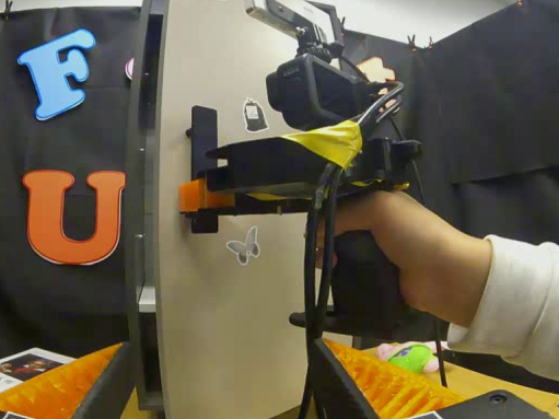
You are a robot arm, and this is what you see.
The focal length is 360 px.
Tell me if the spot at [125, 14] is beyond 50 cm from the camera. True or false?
True
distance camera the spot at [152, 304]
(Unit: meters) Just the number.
0.466
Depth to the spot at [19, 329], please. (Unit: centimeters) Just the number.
74.1
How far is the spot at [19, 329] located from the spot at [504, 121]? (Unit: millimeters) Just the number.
1946
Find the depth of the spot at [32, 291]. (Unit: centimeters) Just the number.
76.5
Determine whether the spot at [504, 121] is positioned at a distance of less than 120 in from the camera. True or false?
True
